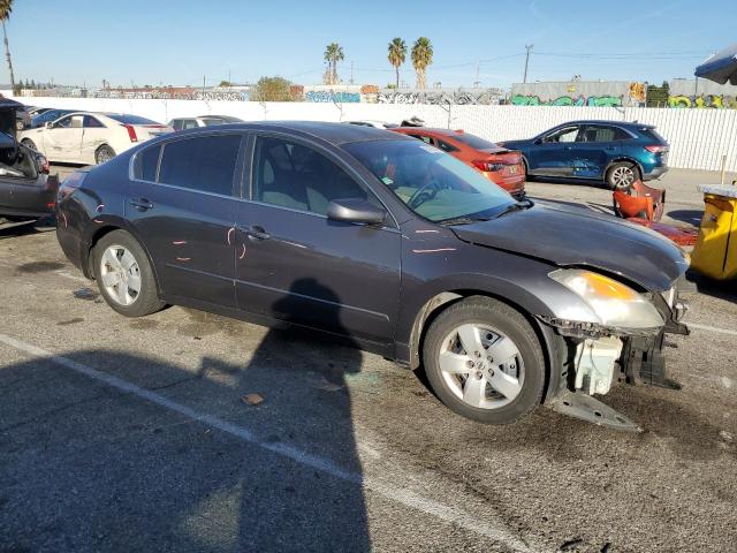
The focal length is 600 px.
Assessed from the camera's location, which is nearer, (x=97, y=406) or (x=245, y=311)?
(x=97, y=406)

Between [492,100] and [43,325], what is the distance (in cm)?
3989

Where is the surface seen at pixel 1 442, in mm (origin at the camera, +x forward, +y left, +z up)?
(3145, 1938, -879)

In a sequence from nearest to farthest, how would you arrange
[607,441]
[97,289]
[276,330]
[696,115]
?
[607,441]
[276,330]
[97,289]
[696,115]

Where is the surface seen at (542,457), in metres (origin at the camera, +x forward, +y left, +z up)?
(3.16, -0.93, -0.96)

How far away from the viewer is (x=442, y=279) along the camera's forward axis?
3439mm

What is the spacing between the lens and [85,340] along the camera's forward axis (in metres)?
4.59

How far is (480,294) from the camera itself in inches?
135

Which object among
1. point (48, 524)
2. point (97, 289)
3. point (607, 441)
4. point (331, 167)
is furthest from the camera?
point (97, 289)

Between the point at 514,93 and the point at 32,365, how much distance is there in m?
47.8

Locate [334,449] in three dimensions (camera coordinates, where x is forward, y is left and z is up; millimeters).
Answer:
(3176, 181, -925)

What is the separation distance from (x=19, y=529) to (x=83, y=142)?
47.2 ft

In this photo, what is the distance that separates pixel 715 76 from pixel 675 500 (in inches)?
377

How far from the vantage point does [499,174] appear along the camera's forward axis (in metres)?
10.6

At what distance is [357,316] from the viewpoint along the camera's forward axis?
3.78m

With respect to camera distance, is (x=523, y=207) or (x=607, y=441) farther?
(x=523, y=207)

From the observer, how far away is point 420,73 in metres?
73.3

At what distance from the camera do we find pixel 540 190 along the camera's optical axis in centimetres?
1441

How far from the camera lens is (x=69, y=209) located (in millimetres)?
5340

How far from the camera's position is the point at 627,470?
120 inches

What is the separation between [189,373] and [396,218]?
1.77 m

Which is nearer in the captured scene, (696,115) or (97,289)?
(97,289)

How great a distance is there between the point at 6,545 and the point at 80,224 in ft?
10.9
